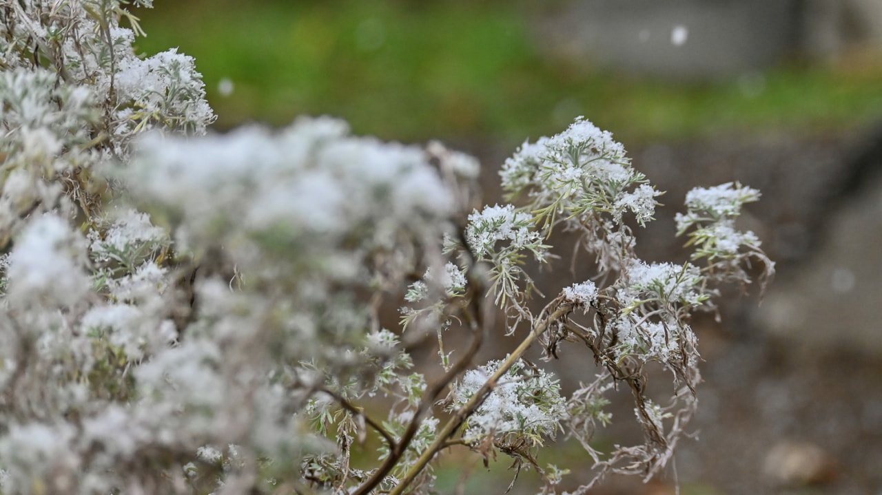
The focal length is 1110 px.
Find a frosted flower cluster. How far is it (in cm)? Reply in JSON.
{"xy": [579, 175], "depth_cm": 32.6}
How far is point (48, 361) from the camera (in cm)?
27.0
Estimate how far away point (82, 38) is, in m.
0.34
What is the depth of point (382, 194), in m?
0.23
